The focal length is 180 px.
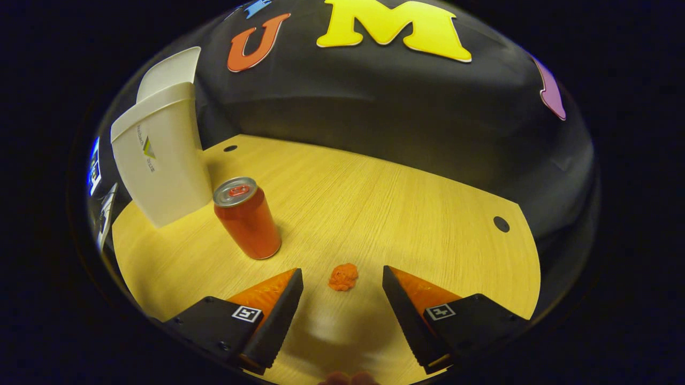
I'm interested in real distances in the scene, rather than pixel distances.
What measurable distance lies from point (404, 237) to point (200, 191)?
38.1 cm

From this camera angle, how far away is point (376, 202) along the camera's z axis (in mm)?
316

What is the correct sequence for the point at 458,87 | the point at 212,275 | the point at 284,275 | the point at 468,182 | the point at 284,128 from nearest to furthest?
the point at 284,275
the point at 212,275
the point at 458,87
the point at 468,182
the point at 284,128

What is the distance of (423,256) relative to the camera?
22.2 centimetres

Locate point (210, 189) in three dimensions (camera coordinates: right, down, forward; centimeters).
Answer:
(-27.6, -2.1, 28.0)

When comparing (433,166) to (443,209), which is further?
(433,166)

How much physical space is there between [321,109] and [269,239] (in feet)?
1.247

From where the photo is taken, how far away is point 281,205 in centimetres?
29.3

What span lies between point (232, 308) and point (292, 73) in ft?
1.736

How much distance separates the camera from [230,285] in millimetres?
163

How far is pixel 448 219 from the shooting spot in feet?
0.937

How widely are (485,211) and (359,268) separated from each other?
0.338 m

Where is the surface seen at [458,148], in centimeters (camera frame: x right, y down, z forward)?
(27.9, -13.4, 33.0)

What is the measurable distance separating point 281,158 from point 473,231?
49.7cm

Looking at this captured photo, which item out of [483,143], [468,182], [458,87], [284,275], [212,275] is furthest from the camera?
[468,182]

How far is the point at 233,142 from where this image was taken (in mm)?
533

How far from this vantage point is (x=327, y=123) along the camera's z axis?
42.4 cm

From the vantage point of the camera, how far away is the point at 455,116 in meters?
0.276

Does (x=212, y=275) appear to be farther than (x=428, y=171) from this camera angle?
No

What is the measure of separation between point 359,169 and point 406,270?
0.920ft

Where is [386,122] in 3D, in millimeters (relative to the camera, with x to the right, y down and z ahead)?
(103, -204, 362)

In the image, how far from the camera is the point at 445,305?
67 millimetres
